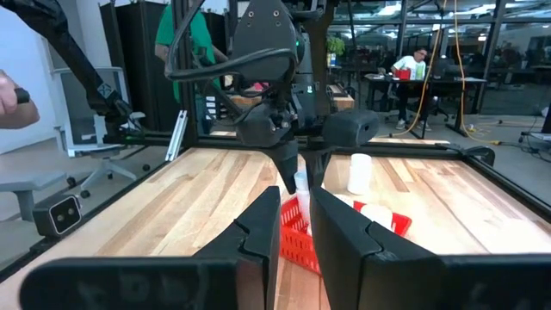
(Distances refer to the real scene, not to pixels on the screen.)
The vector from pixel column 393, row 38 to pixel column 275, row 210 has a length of 4.38 metres.
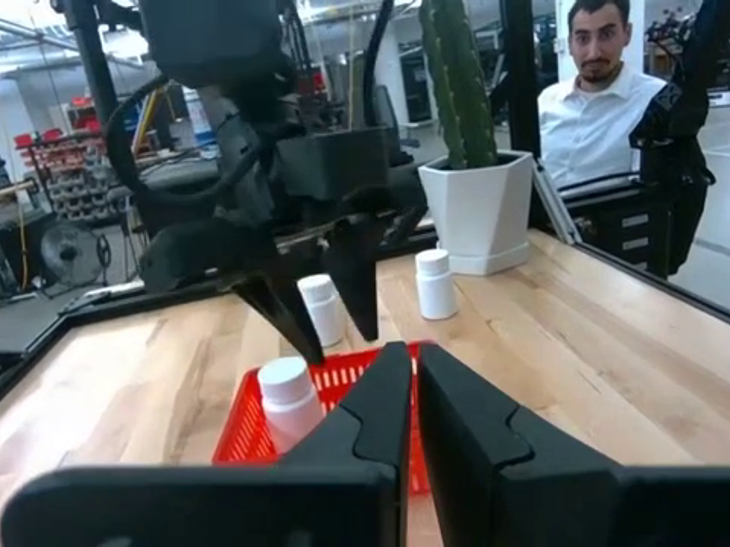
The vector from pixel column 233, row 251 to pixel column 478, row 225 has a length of 0.41 metres.
